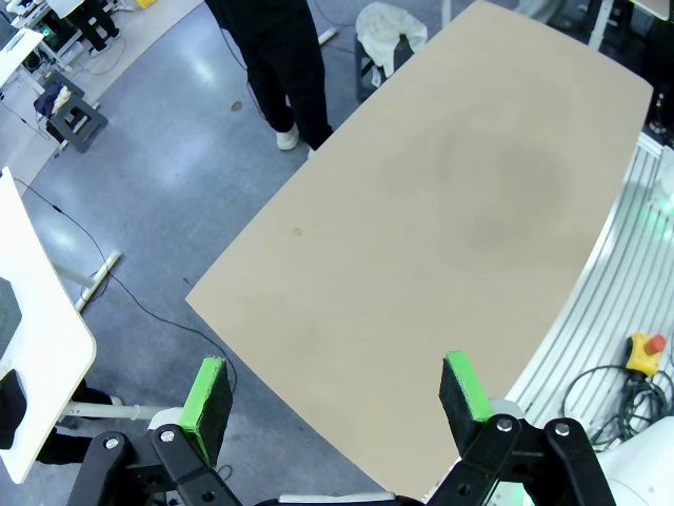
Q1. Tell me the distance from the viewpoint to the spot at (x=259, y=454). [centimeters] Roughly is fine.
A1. 146 cm.

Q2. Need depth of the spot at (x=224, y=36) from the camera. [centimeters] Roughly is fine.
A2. 254 cm.

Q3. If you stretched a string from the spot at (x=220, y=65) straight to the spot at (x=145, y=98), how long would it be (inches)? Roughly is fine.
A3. 26 in.

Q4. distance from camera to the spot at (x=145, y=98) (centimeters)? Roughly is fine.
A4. 248 cm.

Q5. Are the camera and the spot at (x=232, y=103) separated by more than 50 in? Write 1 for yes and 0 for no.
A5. 1

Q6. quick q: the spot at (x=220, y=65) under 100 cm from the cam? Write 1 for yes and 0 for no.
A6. 0

